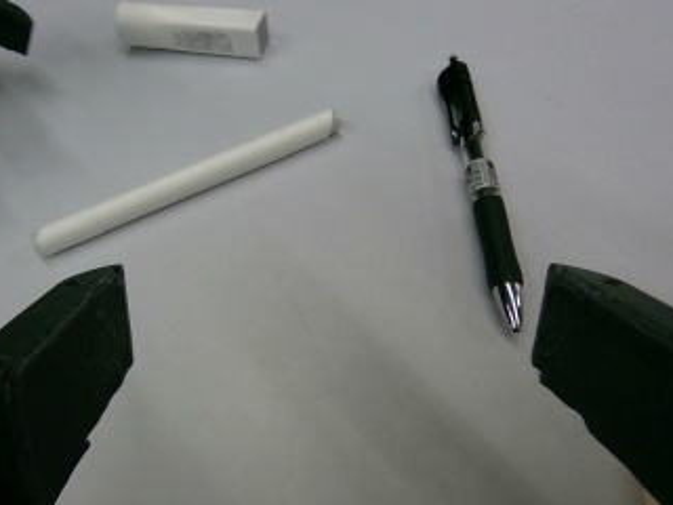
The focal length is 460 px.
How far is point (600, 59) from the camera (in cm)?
22.9
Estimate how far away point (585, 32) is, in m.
0.24
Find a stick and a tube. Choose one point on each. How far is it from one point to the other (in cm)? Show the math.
Stick: at (186, 177), depth ≈ 20.2 cm
Tube: at (192, 28), depth ≈ 25.3 cm
Gap across the image ≈ 9.2 cm
Depth gap = 25.3 - 20.2 = 5.1 cm
Straight-line distance = sqrt(gap across the image^2 + depth gap^2) = sqrt(9.2^2 + 5.1^2) = 10.5 cm
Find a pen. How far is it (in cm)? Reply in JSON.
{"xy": [480, 200], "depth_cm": 17.9}
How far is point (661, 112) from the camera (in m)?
0.20
